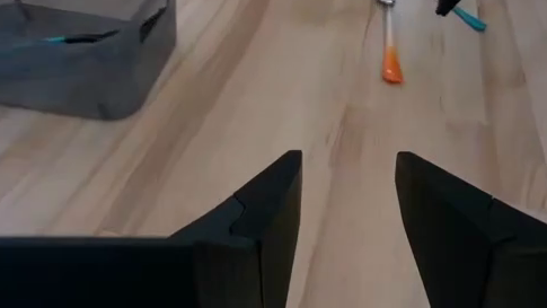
what in-plane offset gets the end effector aligned with the grey bin located at (x=67, y=20) in the wrist cam view
Give it in inches. Left: 10.2 inches and up: 0.6 inches.
How far is the grey bin located at (x=67, y=20) in front of your fingers, counting only the gripper's forward direction (inches)? ~10.3 inches.
